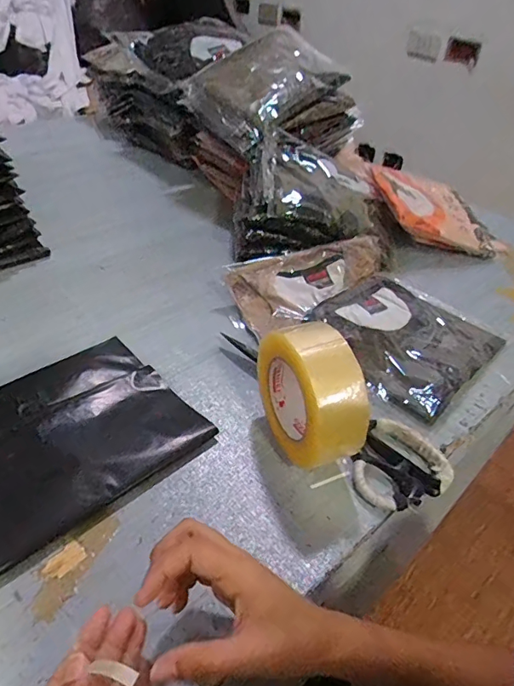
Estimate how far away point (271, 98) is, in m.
0.818
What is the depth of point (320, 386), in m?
0.410
